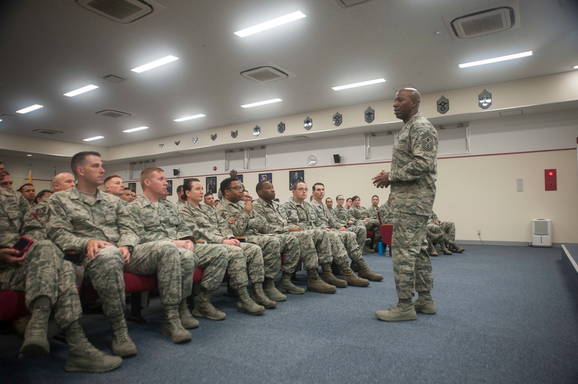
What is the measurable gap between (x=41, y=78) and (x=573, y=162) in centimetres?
1097

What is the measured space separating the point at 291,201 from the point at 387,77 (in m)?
3.89

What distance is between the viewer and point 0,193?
86.6 inches

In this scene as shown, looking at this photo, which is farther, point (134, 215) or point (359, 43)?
point (359, 43)

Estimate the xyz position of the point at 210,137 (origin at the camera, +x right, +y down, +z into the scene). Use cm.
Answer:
(-261, -181, 1138)

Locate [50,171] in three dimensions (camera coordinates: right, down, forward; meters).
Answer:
(-9.72, -0.85, 13.90)

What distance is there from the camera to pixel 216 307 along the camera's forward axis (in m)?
3.05

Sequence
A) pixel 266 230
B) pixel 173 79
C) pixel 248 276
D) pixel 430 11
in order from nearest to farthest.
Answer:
pixel 248 276 < pixel 266 230 < pixel 430 11 < pixel 173 79

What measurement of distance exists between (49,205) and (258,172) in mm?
9106

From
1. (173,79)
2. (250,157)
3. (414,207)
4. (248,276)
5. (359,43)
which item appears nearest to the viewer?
(414,207)

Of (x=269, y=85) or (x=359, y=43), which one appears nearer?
(x=359, y=43)

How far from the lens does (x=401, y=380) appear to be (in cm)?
167

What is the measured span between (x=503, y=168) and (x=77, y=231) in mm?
8321

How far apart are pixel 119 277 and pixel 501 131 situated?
8.38 meters

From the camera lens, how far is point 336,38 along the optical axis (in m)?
5.37

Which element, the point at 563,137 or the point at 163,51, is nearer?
the point at 163,51

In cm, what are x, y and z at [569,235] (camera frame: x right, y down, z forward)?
(584, 90, 709)

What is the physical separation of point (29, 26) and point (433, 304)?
20.5 ft

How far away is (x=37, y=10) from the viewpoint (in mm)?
4492

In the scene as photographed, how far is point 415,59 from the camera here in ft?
20.0

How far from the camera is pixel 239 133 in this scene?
1083cm

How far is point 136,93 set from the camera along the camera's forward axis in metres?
7.84

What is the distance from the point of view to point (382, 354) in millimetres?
1983
